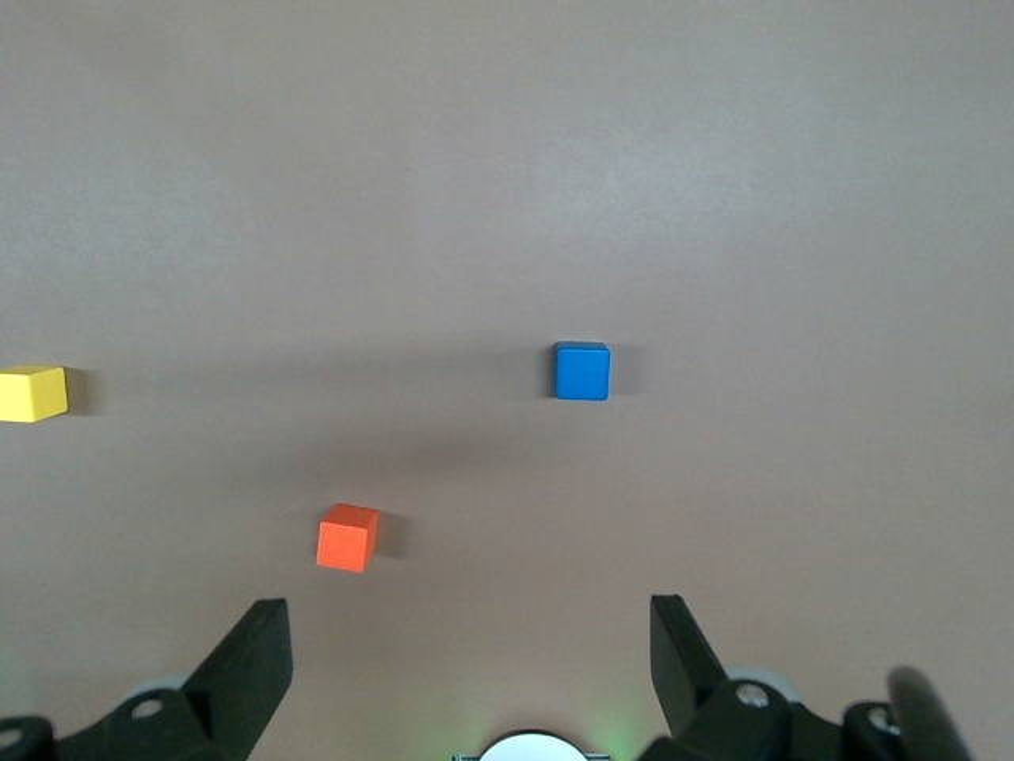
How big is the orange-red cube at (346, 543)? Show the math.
Real size ≈ 6.4 cm
Edge pixels: (342, 568), (352, 507)
Size in the image = √((352 − 342)² + (568 − 507)²) = 62 px
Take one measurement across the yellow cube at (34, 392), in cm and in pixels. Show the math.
Real size ≈ 5.5 cm
Edge pixels: (34, 367), (34, 420)
Size in the image = 420 − 367 = 53 px
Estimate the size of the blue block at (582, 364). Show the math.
Real size ≈ 5.4 cm
Edge pixels: (582, 343), (582, 400)
Size in the image = 400 − 343 = 57 px
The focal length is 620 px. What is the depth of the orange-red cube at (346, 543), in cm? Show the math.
Depth = focal length × real size ÷ size in the image = 620 × 6.4 ÷ 62 = 64.0 cm
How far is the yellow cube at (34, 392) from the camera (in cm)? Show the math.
Depth = focal length × real size ÷ size in the image = 620 × 5.5 ÷ 53 = 64.3 cm
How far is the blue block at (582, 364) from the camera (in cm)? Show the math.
Depth = focal length × real size ÷ size in the image = 620 × 5.4 ÷ 57 = 58.7 cm
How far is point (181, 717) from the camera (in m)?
0.10
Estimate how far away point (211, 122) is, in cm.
59.7
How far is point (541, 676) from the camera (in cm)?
70.0
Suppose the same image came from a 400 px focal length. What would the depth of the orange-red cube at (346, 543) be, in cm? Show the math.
Depth = focal length × real size ÷ size in the image = 400 × 6.4 ÷ 62 = 41.3 cm
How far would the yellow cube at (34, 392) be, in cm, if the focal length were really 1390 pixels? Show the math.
Depth = focal length × real size ÷ size in the image = 1390 × 5.5 ÷ 53 = 144.2 cm
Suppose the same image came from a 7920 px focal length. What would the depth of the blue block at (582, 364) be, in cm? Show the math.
Depth = focal length × real size ÷ size in the image = 7920 × 5.4 ÷ 57 = 750.3 cm
